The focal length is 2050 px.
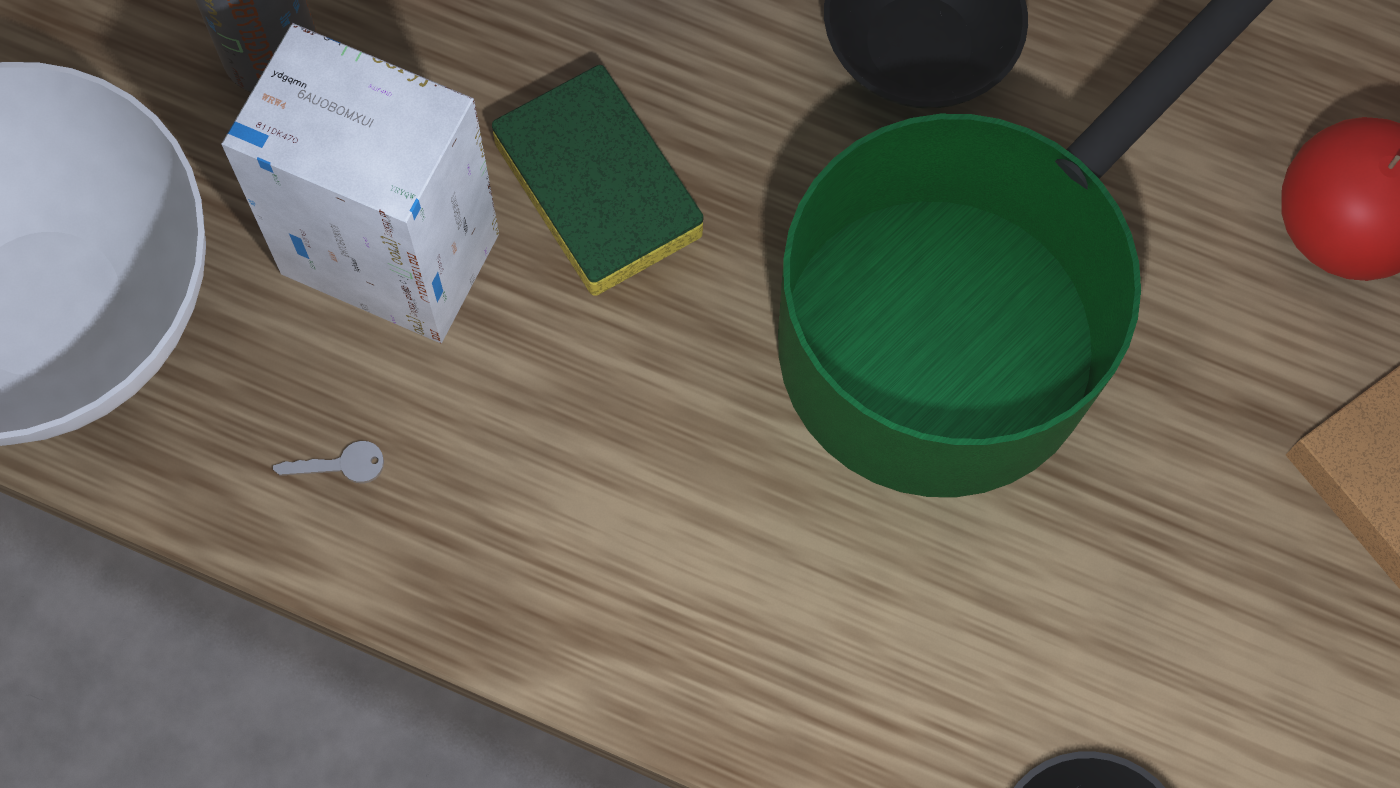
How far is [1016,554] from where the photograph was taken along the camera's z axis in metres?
1.025

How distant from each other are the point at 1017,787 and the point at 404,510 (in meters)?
0.333

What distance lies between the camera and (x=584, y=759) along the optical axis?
1910 mm

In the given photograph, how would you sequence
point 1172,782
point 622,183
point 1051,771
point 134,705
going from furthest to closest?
point 134,705 > point 622,183 > point 1172,782 > point 1051,771

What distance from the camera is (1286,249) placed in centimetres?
108.2

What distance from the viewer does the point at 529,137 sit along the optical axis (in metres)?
1.068

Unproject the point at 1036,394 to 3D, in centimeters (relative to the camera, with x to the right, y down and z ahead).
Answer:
(17.2, 0.0, 104.9)

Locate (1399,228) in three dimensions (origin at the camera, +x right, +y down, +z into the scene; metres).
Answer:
(0.346, -0.082, 1.014)

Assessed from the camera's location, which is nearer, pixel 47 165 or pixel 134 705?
pixel 47 165

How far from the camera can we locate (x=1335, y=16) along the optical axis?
3.702 ft

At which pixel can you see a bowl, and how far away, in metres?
(927,46), 1.113 metres

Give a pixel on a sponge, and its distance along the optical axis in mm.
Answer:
(598,179), 1061 mm

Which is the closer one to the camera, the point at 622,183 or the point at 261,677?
the point at 622,183

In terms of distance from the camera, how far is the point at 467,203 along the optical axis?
99.3 centimetres

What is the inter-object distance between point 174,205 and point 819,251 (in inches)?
13.03

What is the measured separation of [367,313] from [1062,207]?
0.360 m

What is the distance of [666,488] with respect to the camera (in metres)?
1.033

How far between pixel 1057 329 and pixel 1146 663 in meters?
0.178

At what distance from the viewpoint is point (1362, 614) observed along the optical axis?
101.8 cm
